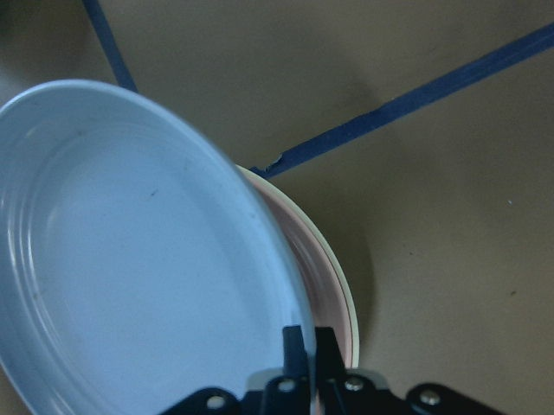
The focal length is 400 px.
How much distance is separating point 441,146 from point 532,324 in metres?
0.100

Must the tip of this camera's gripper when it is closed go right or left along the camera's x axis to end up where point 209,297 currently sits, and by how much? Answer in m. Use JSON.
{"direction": "left", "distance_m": 0.043}

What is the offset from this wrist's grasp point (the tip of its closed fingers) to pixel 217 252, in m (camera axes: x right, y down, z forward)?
(-0.039, -0.038, 0.017)

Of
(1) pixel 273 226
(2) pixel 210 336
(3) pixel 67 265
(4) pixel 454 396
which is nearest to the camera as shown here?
(4) pixel 454 396

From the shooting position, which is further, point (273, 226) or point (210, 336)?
point (210, 336)

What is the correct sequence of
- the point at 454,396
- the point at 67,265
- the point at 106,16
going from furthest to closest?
1. the point at 106,16
2. the point at 67,265
3. the point at 454,396

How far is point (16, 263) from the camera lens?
213mm

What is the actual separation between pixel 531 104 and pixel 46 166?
231 millimetres

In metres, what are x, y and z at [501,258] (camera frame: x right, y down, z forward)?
(0.111, 0.025, 0.200)

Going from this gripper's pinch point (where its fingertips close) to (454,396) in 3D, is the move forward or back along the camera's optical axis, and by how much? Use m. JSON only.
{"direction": "back", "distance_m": 0.055}

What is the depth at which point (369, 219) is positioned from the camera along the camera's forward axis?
0.213m

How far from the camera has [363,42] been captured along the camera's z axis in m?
0.203

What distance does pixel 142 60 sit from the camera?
0.774 ft

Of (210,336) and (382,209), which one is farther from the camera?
(382,209)

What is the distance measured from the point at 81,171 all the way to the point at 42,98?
0.038 m

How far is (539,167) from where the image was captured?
190 millimetres

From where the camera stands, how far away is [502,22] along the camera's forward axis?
18.5cm

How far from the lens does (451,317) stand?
21.0 centimetres

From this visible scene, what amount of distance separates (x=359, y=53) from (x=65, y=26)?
18.1 centimetres

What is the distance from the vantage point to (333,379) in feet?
0.387

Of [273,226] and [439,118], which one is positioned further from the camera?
[439,118]

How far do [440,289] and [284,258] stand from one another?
104 mm

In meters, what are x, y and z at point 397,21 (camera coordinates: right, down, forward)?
(0.059, -0.092, 0.197)

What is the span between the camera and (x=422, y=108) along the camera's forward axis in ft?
0.654

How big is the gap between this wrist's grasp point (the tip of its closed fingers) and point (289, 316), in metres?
0.016

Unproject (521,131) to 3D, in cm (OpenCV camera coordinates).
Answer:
(11.5, -3.7, 19.0)
